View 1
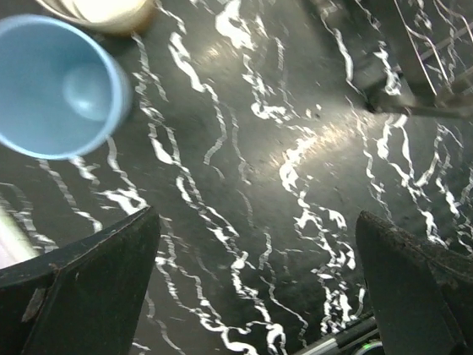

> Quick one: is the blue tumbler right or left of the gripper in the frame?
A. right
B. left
B
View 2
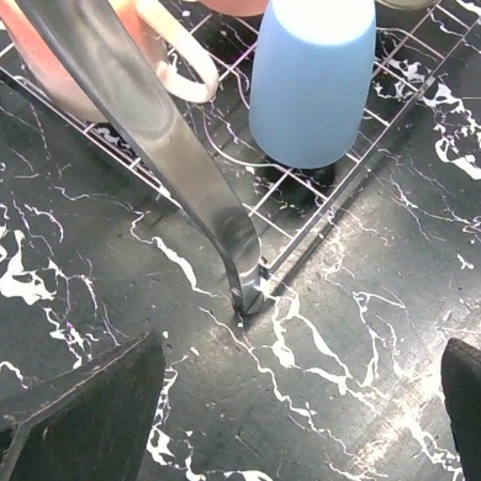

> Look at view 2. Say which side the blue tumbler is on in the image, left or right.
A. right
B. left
A
